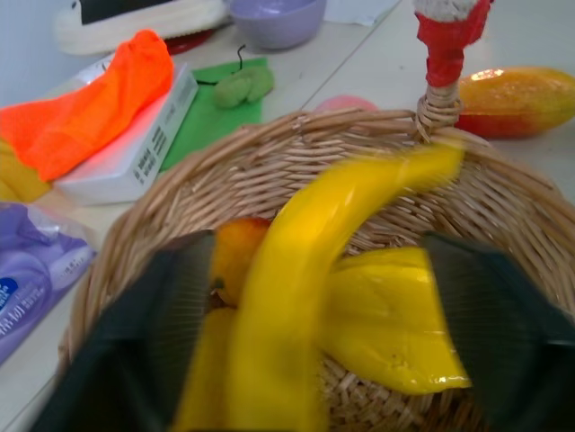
The depth at the point at (439, 220) is 193 mm.
Of the point at (96, 220) and the banana at (305, 271), the camera is farther from the point at (96, 220).
The point at (57, 148) lies at roughly 304 mm from the camera.
From the point at (207, 225) to the banana at (305, 271) it is 94 mm.
The extra depth of the point at (267, 67) over the point at (460, 213) is 263 mm.
Going straight from the point at (96, 220) to the point at (267, 67) covers 273 mm.
Relative to the camera, the point at (207, 225) sits at a depth of 204 mm.
The actual distance between the point at (516, 284) and the point at (439, 220) is close to 131 mm.
